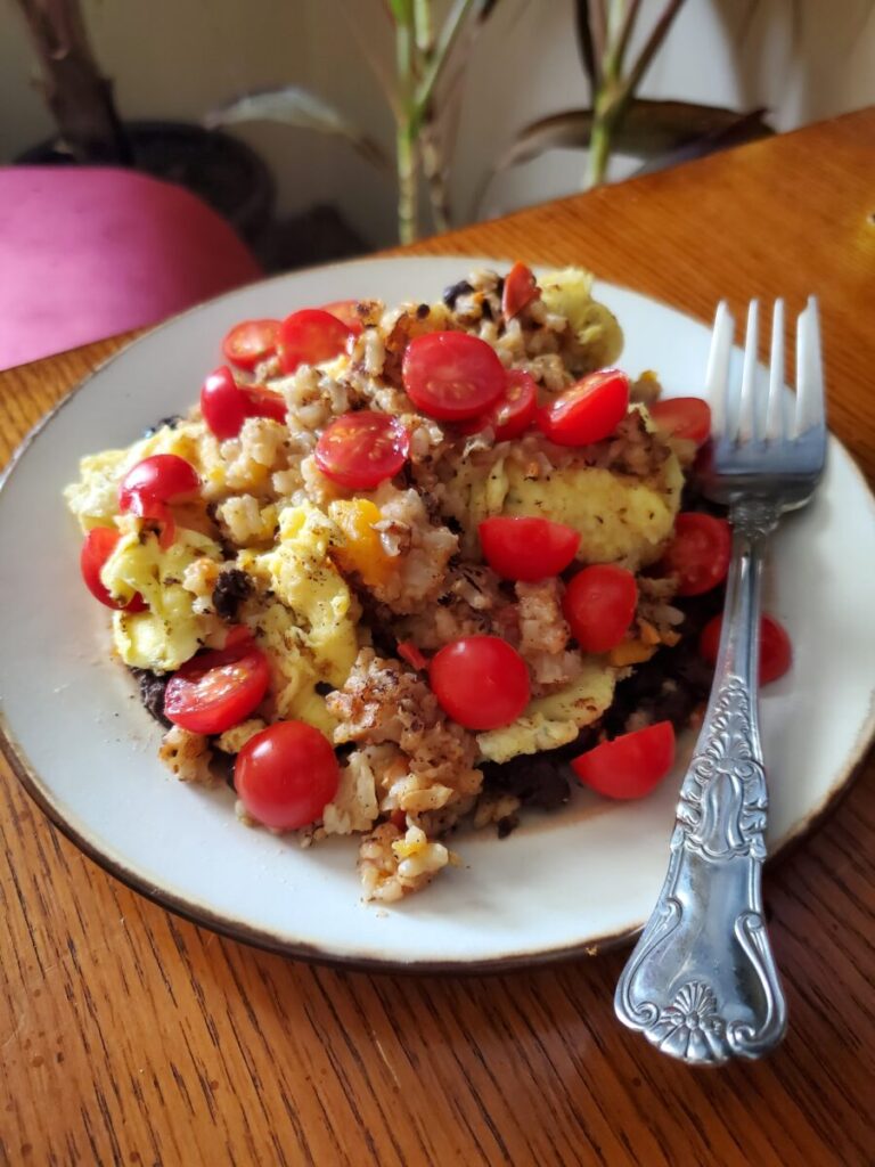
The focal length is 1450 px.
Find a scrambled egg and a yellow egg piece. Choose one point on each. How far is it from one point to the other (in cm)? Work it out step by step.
Scrambled egg: at (583, 505), depth ≈ 37.2 cm
Yellow egg piece: at (312, 589), depth ≈ 34.7 cm
Difference in the image plane ≈ 7.0 cm
Depth difference = 37.2 - 34.7 = 2.5 cm
Straight-line distance = √(difference in the image plane² + depth difference²) = √(7.0² + 2.5²) = 7.4 cm
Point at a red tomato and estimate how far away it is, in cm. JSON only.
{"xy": [287, 775], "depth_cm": 32.7}
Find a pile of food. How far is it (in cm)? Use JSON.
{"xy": [416, 568], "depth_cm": 35.1}
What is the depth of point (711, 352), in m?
0.42
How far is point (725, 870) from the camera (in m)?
0.30
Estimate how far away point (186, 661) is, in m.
0.35
